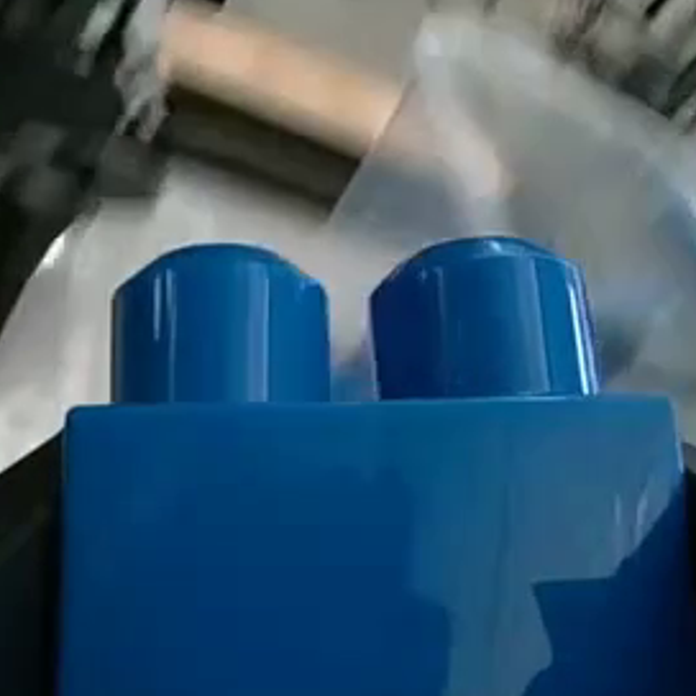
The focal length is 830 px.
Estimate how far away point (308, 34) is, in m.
2.375
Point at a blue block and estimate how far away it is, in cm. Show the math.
Pixel: (377, 610)
Endpoints: (65, 515), (684, 515)
Span in the image = 684 - 65 = 619 px
Actual span ≈ 5.9 cm
Depth = focal length * actual span / span in the image = 830 * 5.9 / 619 = 7.9 cm
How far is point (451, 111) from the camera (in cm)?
34.6
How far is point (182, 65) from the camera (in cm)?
52.5
